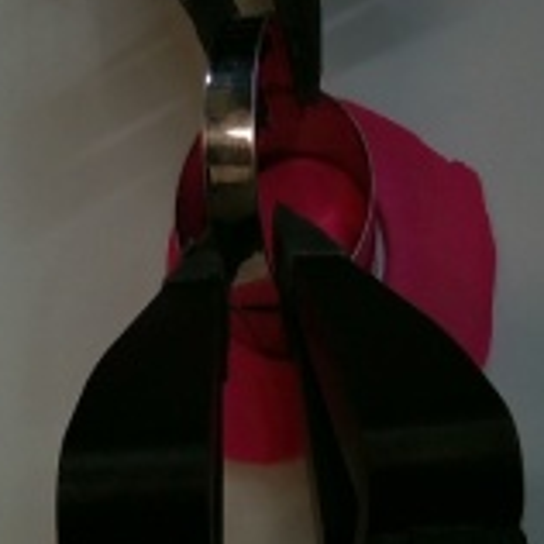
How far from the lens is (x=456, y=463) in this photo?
0.245ft

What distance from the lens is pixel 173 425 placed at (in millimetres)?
77

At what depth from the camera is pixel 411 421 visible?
7.8 centimetres

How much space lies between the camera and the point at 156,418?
0.257 ft

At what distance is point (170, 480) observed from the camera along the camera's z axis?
0.07 meters

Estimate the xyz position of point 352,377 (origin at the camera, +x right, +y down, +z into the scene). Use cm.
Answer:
(1.3, 1.2, 8.7)

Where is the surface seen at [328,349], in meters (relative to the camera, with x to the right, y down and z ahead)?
(0.010, 0.010, 0.095)

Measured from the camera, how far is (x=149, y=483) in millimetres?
71

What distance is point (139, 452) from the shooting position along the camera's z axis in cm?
7.3

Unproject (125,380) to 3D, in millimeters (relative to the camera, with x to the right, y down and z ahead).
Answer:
(-24, 13, 87)

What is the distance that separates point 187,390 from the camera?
85 millimetres

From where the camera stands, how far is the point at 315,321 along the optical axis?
0.333ft
